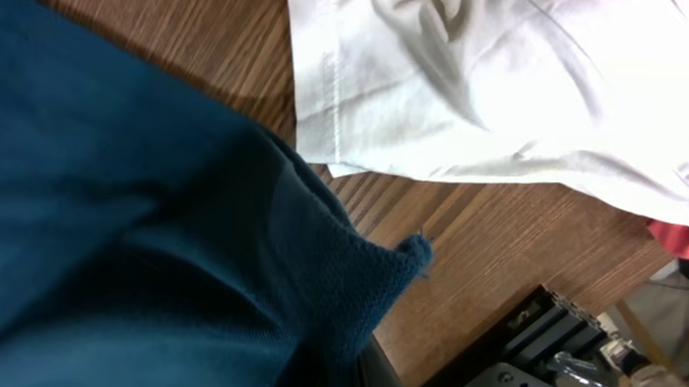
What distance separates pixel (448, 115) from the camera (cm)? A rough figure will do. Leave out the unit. 19
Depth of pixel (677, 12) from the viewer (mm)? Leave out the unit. 163
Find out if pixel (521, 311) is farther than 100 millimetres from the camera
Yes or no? yes
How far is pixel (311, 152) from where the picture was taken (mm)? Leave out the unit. 194
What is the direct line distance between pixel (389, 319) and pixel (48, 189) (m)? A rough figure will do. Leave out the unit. 0.22
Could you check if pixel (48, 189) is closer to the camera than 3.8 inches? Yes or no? no
